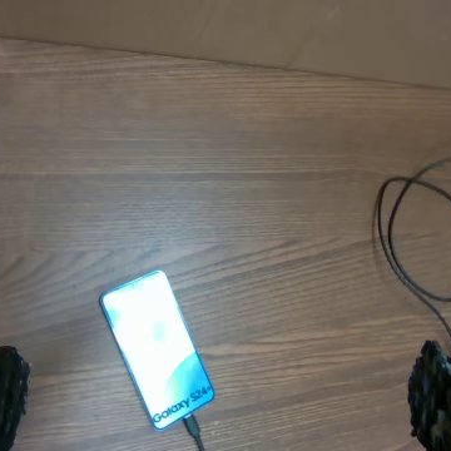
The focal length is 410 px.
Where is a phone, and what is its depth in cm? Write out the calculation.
Position in the image: (139, 305)
Opposite edges: (130, 282), (186, 415)
Span in pixels = √((186 - 130)² + (415 - 282)²) = 144 px
True span ≈ 15.7 cm
Distance = focal length × true span / span in pixels = 410 × 15.7 / 144 = 44.7 cm
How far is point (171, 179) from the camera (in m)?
0.50
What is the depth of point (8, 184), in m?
0.44
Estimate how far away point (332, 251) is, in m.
0.57
